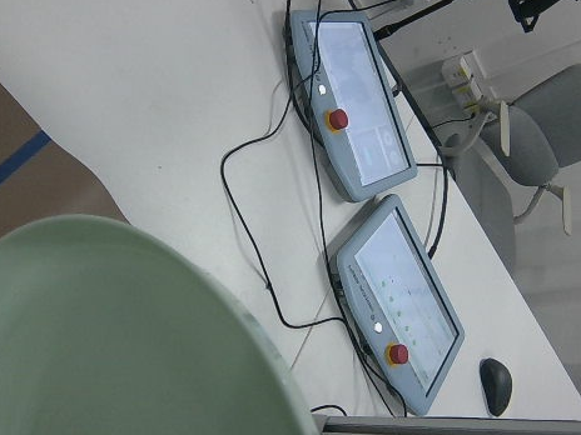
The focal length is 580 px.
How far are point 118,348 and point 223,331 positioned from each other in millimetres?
47

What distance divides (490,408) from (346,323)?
0.45 meters

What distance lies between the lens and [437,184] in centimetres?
114.0

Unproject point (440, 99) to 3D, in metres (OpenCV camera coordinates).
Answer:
(0.649, -0.514, 2.531)

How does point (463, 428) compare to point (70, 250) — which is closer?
point (70, 250)

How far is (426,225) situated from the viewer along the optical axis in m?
1.07

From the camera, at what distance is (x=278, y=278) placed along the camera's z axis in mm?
756

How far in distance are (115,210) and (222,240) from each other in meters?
0.23

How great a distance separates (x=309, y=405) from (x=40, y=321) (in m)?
0.58

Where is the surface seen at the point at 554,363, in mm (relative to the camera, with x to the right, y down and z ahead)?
(638, 353, 1399)

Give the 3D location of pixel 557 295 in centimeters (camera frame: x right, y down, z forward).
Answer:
(116.8, 34.2, 253.2)

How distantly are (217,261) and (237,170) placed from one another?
127 millimetres

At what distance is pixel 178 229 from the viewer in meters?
0.66

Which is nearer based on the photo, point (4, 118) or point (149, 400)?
point (149, 400)

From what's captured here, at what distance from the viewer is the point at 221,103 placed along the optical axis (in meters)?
0.74

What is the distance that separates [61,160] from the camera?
0.45m

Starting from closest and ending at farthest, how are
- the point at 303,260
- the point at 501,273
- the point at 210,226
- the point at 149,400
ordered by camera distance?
the point at 149,400, the point at 210,226, the point at 303,260, the point at 501,273

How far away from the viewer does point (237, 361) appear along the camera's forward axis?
0.19m

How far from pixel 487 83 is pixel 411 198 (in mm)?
1556

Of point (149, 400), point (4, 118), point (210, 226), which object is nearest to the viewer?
point (149, 400)

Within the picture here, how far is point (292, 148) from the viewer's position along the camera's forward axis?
0.83 metres

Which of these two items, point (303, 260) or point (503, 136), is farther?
point (503, 136)

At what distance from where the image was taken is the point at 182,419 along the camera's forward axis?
8.10 inches
